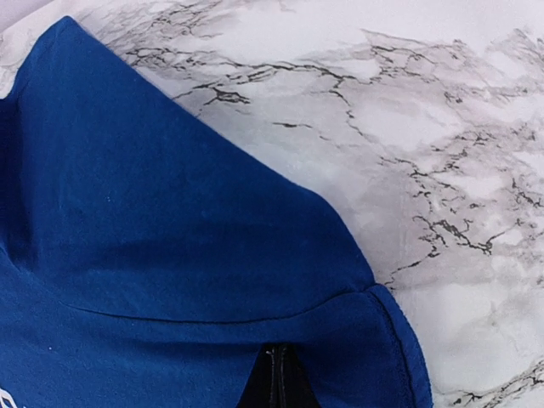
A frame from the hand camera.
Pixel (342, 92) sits 10 cm from the camera.
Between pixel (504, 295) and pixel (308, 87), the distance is 11 cm.
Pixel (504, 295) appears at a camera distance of 9 cm.
